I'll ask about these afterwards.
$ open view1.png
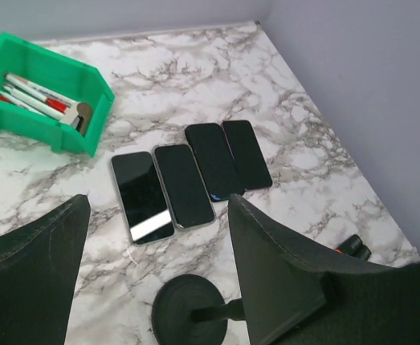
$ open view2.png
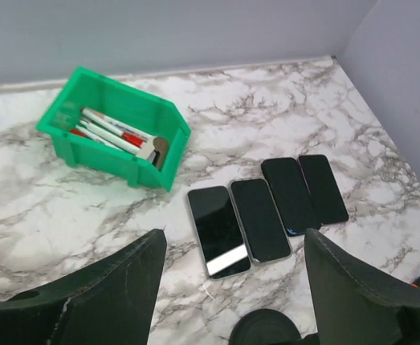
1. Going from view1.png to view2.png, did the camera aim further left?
yes
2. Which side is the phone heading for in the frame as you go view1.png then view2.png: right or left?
right
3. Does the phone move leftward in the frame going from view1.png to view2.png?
no
